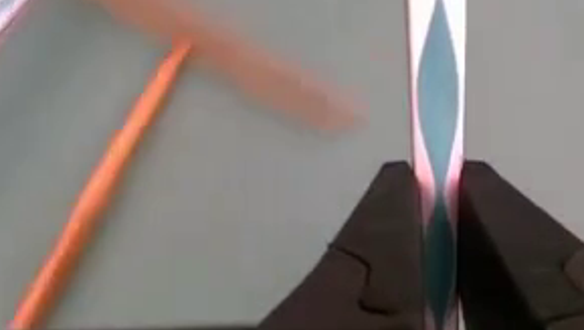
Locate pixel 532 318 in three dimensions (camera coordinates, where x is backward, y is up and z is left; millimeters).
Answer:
(-63, -15, -24)

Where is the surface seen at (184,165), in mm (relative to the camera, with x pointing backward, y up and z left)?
(-206, 0, 32)

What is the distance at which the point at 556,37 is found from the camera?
21.1 centimetres

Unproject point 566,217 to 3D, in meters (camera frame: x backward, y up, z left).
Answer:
(-0.204, -0.017, -0.088)

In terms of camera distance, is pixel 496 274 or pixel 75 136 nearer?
pixel 496 274

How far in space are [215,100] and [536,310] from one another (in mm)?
156

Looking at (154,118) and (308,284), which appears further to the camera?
(154,118)

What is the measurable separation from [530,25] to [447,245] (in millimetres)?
143

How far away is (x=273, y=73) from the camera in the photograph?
0.208m

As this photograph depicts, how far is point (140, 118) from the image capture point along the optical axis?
0.677ft

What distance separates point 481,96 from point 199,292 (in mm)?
107

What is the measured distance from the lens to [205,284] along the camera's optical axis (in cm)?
20.2

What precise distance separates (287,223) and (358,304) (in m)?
0.139

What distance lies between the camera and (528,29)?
0.693 ft

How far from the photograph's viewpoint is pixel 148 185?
0.673 feet

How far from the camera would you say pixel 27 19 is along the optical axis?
21.1cm

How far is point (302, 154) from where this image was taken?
8.12 inches

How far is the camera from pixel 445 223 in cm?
9.3

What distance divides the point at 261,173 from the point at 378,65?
0.050m

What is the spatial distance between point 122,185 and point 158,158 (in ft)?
0.042
